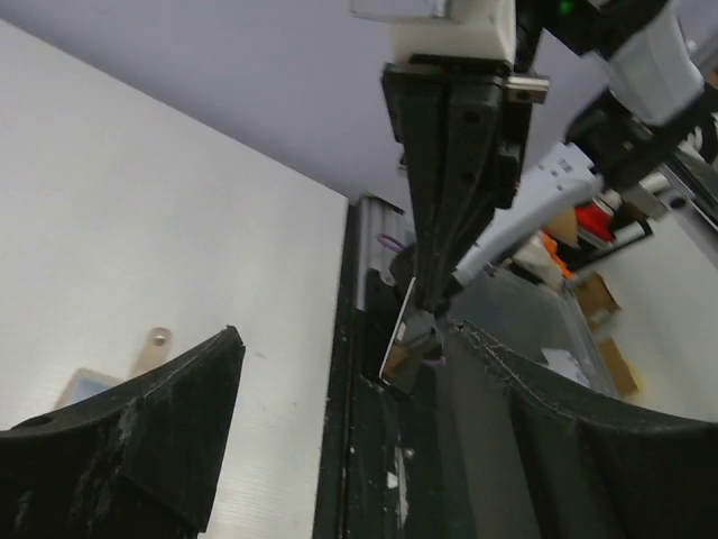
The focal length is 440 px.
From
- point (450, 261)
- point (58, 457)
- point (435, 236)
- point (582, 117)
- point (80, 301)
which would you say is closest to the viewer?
point (58, 457)

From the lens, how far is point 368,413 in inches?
20.40

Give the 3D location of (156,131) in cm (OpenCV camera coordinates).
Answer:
(-30.2, -21.0, 64.1)

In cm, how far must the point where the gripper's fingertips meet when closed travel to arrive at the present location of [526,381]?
7.2

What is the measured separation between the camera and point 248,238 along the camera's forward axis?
23.61 inches

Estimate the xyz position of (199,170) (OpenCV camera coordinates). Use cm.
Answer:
(-23.6, -15.2, 63.5)

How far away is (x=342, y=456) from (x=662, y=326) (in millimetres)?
2428

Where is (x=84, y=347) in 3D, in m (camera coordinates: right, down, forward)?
(-0.252, 0.066, 0.395)

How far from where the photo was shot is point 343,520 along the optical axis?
42.2 centimetres

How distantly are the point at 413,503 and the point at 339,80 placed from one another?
60.6 cm

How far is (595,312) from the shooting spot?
2.643m

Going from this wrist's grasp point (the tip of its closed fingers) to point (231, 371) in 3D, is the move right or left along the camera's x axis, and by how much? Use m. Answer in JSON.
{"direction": "left", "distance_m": 0.034}

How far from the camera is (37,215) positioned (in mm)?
455

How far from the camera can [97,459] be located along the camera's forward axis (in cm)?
6.7

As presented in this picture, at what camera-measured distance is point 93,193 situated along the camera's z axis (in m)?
0.510

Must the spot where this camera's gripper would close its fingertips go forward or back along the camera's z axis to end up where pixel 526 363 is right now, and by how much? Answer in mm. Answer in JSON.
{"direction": "back", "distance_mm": 47}

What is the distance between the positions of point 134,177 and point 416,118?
473 mm

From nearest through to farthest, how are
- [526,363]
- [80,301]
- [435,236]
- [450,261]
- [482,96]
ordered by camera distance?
[526,363] → [482,96] → [435,236] → [450,261] → [80,301]

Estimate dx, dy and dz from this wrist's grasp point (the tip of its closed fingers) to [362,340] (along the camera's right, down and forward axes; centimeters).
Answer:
(0.8, 6.9, 43.9)

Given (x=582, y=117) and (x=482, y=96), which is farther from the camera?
(x=582, y=117)

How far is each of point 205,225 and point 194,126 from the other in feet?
0.730

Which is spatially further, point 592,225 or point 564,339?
point 592,225

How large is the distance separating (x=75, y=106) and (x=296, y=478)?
1.835 ft

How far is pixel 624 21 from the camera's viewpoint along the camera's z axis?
0.261 meters

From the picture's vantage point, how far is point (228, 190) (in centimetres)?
64.1

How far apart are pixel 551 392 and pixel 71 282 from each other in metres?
0.473

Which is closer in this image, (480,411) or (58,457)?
(58,457)
